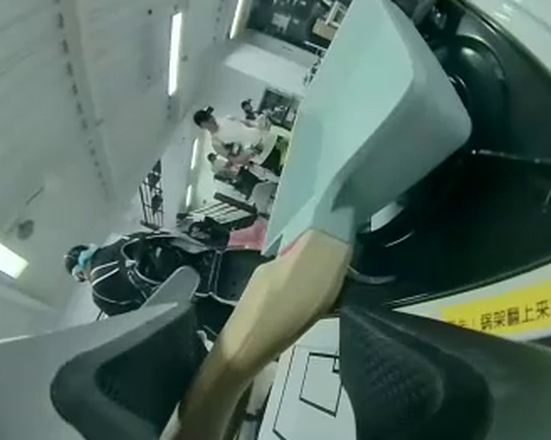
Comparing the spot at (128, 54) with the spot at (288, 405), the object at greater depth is the spot at (128, 54).
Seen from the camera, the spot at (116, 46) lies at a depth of 230 centimeters.
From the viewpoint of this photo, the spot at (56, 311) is 303 centimeters away.
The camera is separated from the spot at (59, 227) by 283 centimeters.
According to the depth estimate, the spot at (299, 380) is 38 centimeters from the camera.
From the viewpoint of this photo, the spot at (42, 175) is 214 centimeters away.
